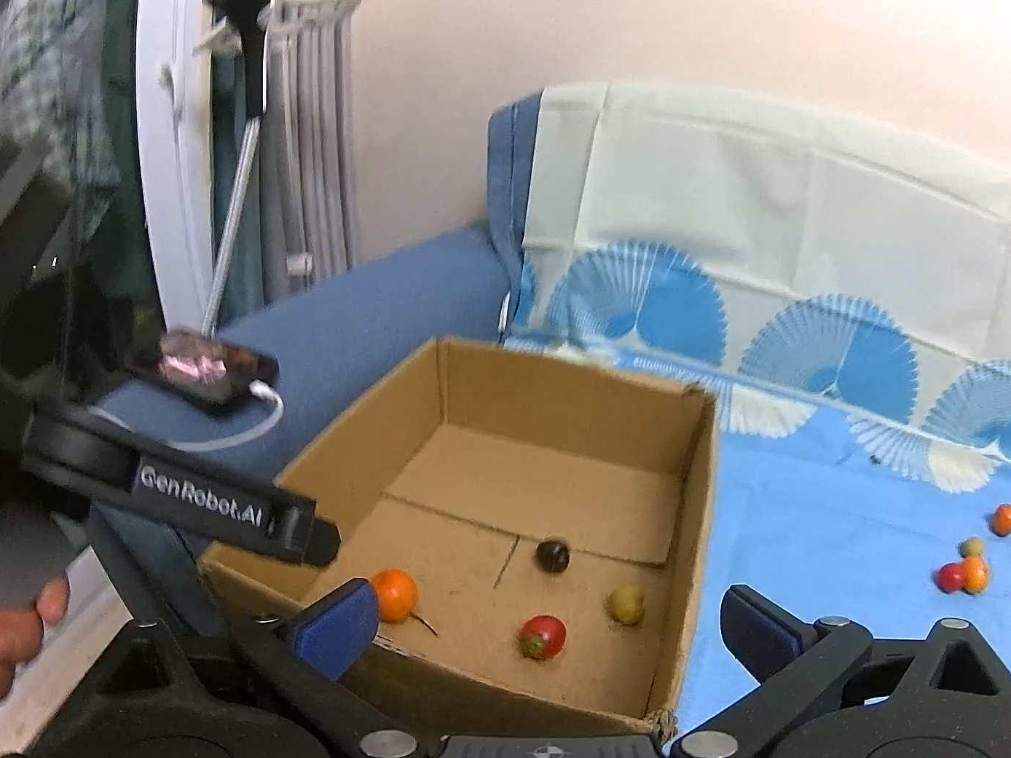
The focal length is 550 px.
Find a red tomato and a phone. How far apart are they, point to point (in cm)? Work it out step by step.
Red tomato: at (541, 638), depth ~ 34.6 cm
Phone: at (210, 371), depth ~ 37.7 cm
Gap across the image ~ 33.0 cm
Depth gap = 37.7 - 34.6 = 3.1 cm
Total distance = sqrt(gap across the image**2 + depth gap**2) = sqrt(33.0**2 + 3.1**2) = 33.1 cm
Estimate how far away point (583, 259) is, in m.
0.733
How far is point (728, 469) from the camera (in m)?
0.600
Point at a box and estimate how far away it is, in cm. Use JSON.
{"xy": [476, 453], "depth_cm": 54.7}
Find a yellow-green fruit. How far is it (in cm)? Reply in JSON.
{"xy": [626, 601], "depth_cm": 38.3}
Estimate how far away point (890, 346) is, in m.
0.651
